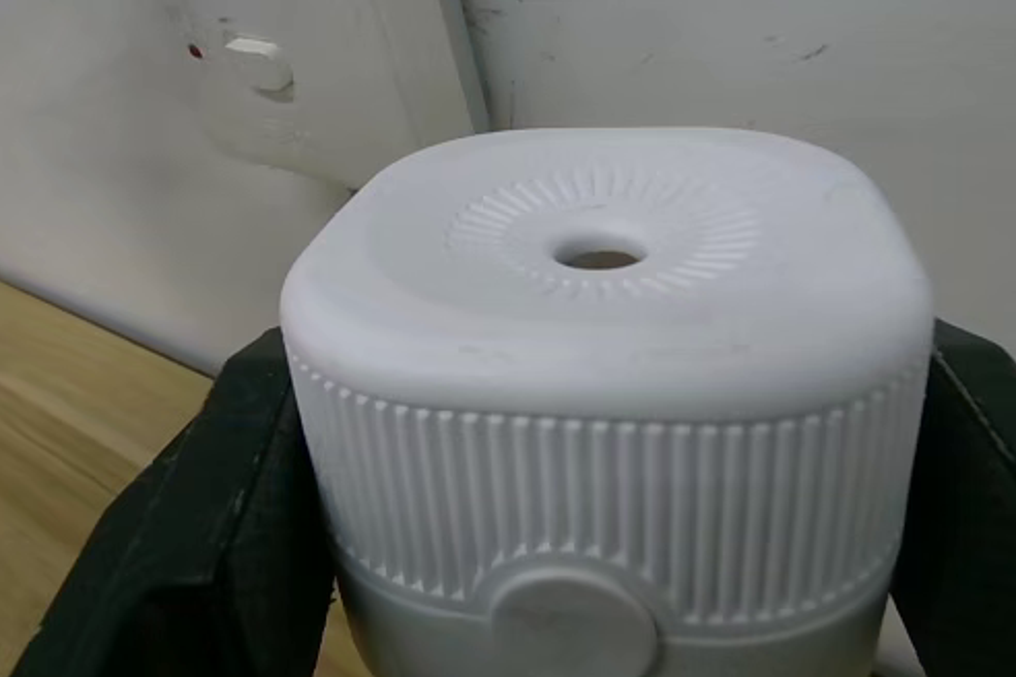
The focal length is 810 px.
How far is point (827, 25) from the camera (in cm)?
14.2
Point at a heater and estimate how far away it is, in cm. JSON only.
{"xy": [604, 370], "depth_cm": 5.8}
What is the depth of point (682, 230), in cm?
8.0
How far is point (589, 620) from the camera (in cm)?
6.3
